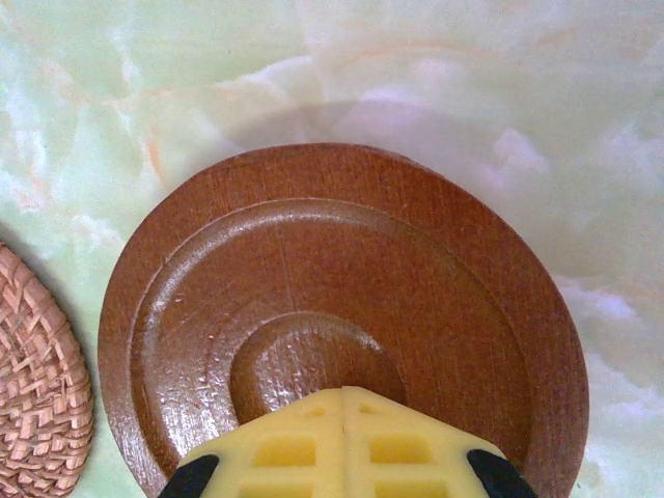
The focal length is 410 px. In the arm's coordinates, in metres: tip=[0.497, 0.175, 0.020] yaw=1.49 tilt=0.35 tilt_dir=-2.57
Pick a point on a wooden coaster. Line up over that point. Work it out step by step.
Wooden coaster: pixel (301, 270)
Going straight down, the gripper lands at: (346, 397)
Error right in the picture ≈ -0.006 m
Error up in the picture ≈ 0.034 m
Picture right, in the arm's axes = (cos(yaw), sin(yaw)) = (cos(1.49), sin(1.49)) = (0.081, 0.997)
Picture up, in the arm's axes = (-sin(yaw), cos(yaw)) = (-0.997, 0.081)
Move = error right · picture right + error up · picture up = -0.006 · (0.081, 0.997) + 0.034 · (-0.997, 0.081) = (-0.034, -0.003) m
Goal = tip + move = (0.497, 0.175) + (-0.034, -0.003) = (0.463, 0.172) m
Distance to move = √((-0.034)² + (-0.003)²) = 0.034 m
Lined up already (within 0.02 m)? 0.034 ≥ 0.02, so no
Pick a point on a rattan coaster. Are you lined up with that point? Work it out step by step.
Rattan coaster: pixel (45, 378)
Going straight down, the gripper lands at: (346, 397)
Error right in the picture ≈ -0.083 m
Error up in the picture ≈ 0.000 m
Picture right, in the arm's axes = (cos(yaw), sin(yaw)) = (cos(1.49), sin(1.49)) = (0.081, 0.997)
Picture up, in the arm's axes = (-sin(yaw), cos(yaw)) = (-0.997, 0.081)
Move = error right · picture right + error up · picture up = -0.083 · (0.081, 0.997) + 0.000 · (-0.997, 0.081) = (-0.007, -0.083) m
Goal = tip + move = (0.497, 0.175) + (-0.007, -0.083) = (0.490, 0.092) m
Distance to move = √((-0.007)² + (-0.083)²) = 0.083 m
Lined up (within 0.02 m)? 0.083 ≥ 0.02, so no
